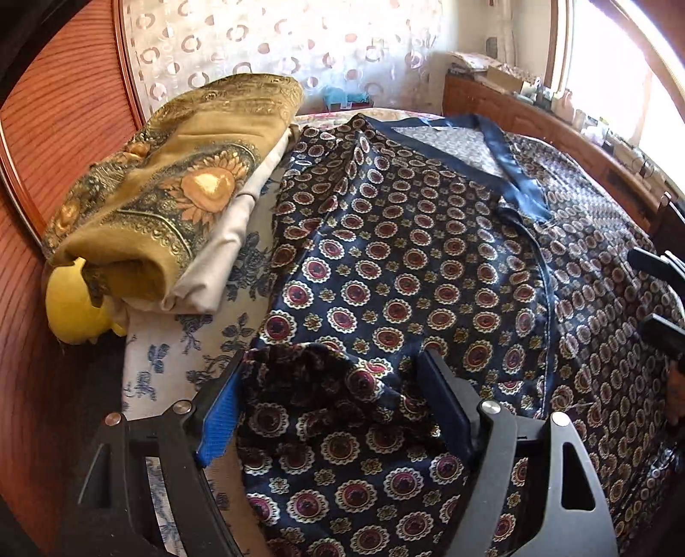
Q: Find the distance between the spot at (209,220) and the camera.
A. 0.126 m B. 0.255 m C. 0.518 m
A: A. 0.126 m
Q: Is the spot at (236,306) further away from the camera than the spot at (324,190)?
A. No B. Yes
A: A. No
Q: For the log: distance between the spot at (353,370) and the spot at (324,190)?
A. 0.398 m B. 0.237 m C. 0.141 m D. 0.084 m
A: C. 0.141 m
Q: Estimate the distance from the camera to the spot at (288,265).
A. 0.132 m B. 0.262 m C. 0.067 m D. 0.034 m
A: A. 0.132 m
